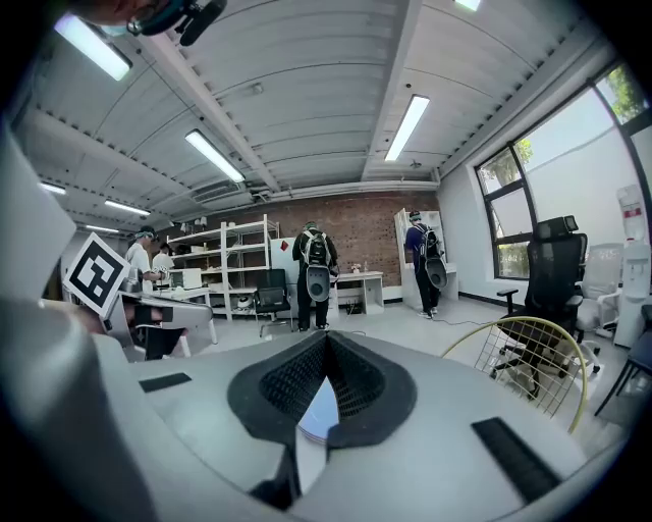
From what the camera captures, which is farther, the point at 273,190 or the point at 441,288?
the point at 273,190

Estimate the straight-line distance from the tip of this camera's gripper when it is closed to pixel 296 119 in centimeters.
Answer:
234.8

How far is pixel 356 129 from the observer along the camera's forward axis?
182.7 centimetres

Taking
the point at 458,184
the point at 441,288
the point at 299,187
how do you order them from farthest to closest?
the point at 299,187
the point at 458,184
the point at 441,288

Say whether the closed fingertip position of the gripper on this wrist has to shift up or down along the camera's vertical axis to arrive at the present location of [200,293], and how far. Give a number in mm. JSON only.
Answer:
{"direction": "down", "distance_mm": 401}

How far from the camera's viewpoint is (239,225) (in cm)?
269.7

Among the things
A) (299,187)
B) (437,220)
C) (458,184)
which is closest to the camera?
(458,184)

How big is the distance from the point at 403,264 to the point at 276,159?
305.1 centimetres

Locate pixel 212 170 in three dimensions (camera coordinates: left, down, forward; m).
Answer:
(2.078, -1.527, 2.185)

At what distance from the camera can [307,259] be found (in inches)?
75.87

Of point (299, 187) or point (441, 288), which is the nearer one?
point (441, 288)

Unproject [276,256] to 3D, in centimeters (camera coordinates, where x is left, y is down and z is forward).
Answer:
(91.6, 1.1, 266.2)

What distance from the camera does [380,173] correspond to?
305.5cm

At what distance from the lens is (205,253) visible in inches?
108.42

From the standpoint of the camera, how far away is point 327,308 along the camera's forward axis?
2122 mm

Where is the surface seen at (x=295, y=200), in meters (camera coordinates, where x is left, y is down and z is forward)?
(0.722, -1.243, 3.312)

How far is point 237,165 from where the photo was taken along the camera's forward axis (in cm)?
224.9

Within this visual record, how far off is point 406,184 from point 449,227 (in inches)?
52.41

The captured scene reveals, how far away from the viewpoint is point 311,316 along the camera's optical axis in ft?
8.876

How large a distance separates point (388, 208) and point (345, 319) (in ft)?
8.026

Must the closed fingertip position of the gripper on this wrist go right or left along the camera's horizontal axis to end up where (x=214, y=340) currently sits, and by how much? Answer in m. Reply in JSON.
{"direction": "left", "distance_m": 1.503}

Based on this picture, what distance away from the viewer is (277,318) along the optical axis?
2.651 metres

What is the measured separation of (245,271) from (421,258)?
3.444 m

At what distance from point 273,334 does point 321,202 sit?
8.879 ft

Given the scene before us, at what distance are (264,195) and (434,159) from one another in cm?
357.8

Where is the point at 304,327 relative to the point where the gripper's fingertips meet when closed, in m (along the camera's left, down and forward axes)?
(0.320, 0.922, 1.862)
